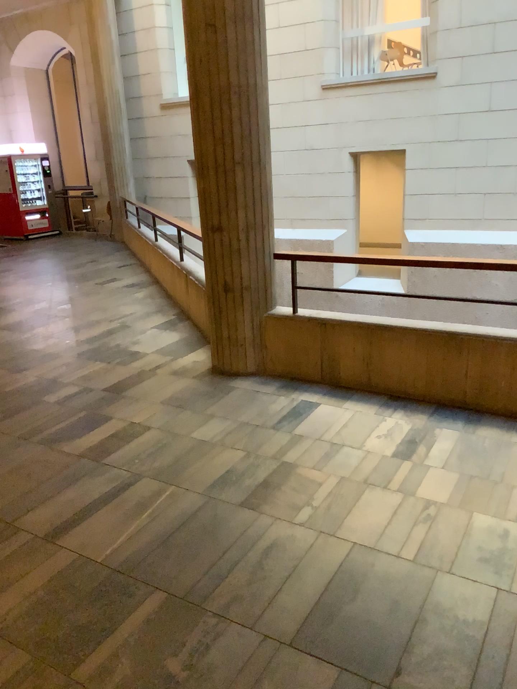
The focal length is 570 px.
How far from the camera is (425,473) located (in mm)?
2900

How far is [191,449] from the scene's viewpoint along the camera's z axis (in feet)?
10.8

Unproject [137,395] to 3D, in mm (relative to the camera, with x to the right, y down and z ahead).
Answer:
(-847, 415, 4031)

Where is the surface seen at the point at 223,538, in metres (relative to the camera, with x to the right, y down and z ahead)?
(-0.15, 0.88, 2.50)

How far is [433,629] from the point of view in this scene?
1.97m

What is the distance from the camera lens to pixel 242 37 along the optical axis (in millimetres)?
3613

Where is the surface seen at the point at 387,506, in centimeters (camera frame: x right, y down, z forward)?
(61, 79, 265)

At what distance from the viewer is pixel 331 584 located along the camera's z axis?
2.20 metres

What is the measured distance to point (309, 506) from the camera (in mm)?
2697

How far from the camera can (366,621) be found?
79.6 inches

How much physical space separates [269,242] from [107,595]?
8.83 feet

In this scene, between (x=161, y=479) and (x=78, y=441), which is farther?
(x=78, y=441)

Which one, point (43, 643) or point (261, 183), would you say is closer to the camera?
point (43, 643)

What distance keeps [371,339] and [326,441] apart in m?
0.89

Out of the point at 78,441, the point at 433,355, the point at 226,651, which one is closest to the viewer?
the point at 226,651

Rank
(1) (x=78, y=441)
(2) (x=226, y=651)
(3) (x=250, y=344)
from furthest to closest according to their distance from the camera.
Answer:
(3) (x=250, y=344), (1) (x=78, y=441), (2) (x=226, y=651)

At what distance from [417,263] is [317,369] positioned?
40.6 inches

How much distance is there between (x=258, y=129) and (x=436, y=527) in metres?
2.79

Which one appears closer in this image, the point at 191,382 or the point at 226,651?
the point at 226,651

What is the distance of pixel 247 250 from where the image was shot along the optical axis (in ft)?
13.4

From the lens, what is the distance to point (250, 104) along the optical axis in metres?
3.83

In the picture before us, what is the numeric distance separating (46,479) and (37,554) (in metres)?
0.63

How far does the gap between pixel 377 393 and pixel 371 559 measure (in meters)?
1.71
